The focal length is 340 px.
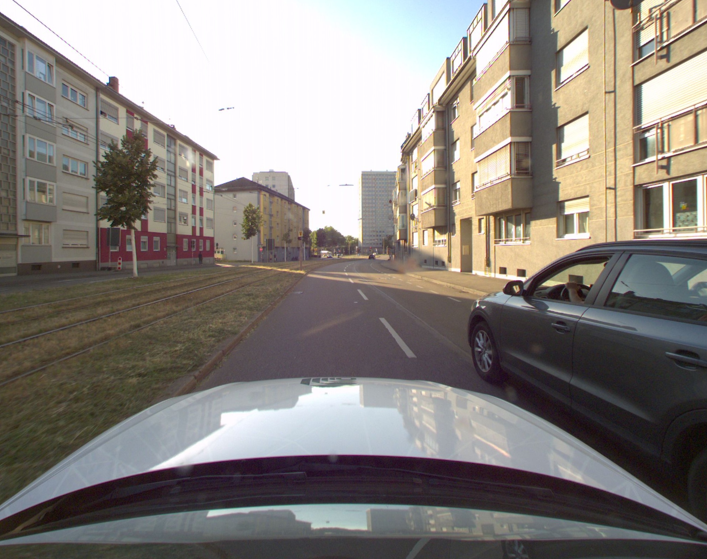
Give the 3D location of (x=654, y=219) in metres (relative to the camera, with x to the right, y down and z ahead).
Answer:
(8.63, -1.77, 10.56)

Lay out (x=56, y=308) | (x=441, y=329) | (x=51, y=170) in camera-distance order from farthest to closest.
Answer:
1. (x=51, y=170)
2. (x=56, y=308)
3. (x=441, y=329)

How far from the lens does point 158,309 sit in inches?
342

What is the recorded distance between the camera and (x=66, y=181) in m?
23.1

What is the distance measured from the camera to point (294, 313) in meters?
8.48

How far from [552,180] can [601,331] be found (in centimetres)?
1286

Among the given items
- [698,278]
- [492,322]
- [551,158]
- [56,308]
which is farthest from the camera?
[551,158]

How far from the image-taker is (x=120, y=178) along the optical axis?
16241 mm

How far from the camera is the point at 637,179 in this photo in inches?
384

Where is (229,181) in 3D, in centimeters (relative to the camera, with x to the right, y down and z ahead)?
(-2724, -2115, 7058)

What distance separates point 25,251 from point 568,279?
94.7 ft

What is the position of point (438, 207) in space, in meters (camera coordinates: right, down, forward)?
(5.97, -5.15, 24.63)

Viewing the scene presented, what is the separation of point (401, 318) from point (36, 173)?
2639 centimetres

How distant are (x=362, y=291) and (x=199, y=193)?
3950 cm

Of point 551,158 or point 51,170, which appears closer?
point 551,158

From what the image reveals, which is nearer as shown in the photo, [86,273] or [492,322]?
[492,322]

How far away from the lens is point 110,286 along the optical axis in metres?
14.1

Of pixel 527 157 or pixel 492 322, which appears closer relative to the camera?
pixel 492 322

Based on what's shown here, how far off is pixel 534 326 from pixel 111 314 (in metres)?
9.07

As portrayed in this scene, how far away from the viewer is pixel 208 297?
34.9 feet

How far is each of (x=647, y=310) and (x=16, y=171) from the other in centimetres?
2960

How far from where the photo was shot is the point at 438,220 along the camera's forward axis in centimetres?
2471

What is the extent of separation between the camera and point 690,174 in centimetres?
855
